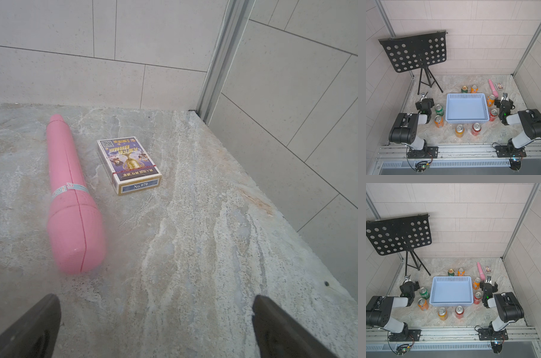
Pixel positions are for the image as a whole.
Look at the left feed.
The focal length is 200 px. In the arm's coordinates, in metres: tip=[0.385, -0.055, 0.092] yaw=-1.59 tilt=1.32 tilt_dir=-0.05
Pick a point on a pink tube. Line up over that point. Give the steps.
Pink tube: pixel (71, 198)
Going straight down, the gripper lands at: (141, 348)
Gap right in the picture ≈ -0.071 m
Gap up in the picture ≈ 0.086 m
Picture right, in the arm's axes = (cos(yaw), sin(yaw)) = (cos(-1.59), sin(-1.59)) = (-0.019, -1.000)
Picture up, in the arm's axes = (-sin(yaw), cos(yaw)) = (1.000, -0.019)
Move = gap right × picture right + gap up × picture up = -0.071 × (-0.019, -1.000) + 0.086 × (1.000, -0.019) = (0.087, 0.069) m
New position = tip + move = (0.385, -0.055) + (0.087, 0.069) = (0.472, 0.014) m
Distance to move = √(0.087² + 0.069²) = 0.111 m
Lined up before moving (within 0.02 m)? 0.111 ≥ 0.02, so no
